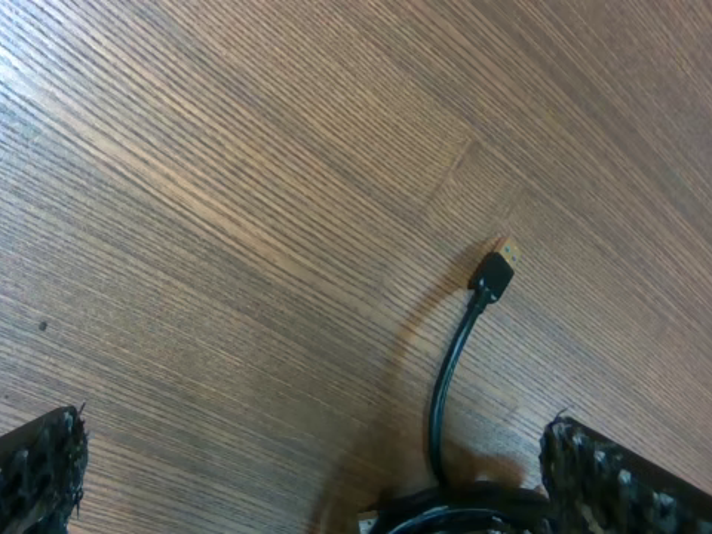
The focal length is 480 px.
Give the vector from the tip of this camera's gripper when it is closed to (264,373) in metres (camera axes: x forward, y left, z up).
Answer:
(0.099, 0.029, -0.009)

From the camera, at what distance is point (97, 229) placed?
16.2 centimetres

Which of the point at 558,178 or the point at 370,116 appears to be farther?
the point at 558,178

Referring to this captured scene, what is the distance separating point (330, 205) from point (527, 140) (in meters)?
0.104

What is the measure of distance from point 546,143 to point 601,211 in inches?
2.00

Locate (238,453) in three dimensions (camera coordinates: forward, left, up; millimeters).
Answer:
(193, 48, -76)

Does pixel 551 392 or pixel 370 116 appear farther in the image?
pixel 551 392

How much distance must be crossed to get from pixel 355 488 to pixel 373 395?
4.4 cm

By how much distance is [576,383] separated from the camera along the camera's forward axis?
265 mm

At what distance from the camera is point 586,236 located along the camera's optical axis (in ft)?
0.836

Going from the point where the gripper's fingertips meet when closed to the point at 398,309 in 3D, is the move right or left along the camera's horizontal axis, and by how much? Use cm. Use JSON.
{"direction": "right", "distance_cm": 2.6}

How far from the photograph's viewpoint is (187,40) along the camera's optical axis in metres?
0.167

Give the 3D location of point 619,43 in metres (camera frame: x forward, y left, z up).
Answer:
(0.248, -0.131, 0.111)

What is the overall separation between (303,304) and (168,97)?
0.093m

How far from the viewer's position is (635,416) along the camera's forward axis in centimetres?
28.7

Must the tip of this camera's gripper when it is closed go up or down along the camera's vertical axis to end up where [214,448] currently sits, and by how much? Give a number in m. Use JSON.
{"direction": "down", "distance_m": 0.039}

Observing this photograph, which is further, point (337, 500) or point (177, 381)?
point (337, 500)

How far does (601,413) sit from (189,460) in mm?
221

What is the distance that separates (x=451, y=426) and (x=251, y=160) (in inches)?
6.11

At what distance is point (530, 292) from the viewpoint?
0.245m

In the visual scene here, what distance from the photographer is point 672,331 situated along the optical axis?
291 mm

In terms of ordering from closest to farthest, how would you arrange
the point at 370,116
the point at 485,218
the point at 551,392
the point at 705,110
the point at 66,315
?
the point at 66,315
the point at 370,116
the point at 485,218
the point at 551,392
the point at 705,110

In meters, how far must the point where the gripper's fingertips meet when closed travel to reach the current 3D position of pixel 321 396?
0.113

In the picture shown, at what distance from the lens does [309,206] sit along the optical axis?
7.60 inches

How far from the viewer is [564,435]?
0.093 metres

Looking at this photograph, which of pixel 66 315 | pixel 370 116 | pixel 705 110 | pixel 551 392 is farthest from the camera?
pixel 705 110

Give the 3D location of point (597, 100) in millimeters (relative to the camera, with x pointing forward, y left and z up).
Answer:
(247, -119, 83)
